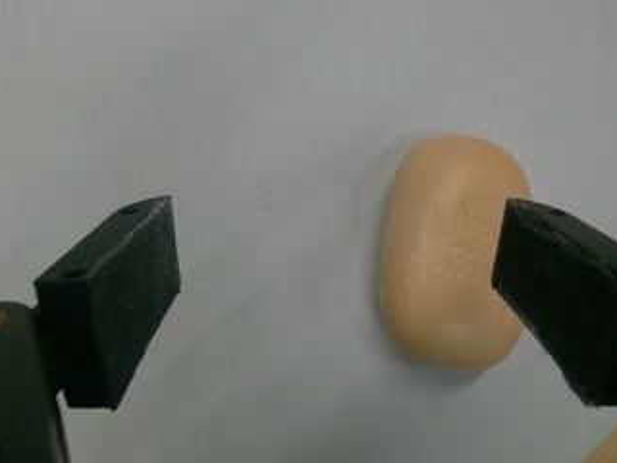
Work out how far point [193, 218] is from the camera's viewpoint.

174 mm

Find the distance between point [338, 87] and the camera.

191 mm

quick check: point [176, 338] or point [511, 35] closer to cam?

point [176, 338]

Is point [346, 151] less than 400 mm from the camera? Answer yes or no.

yes

Compute the depth of point [398, 118] in camera coordinates.

189 mm

Is point [251, 184] less than 90 mm out from the lens? Answer yes or no.

no

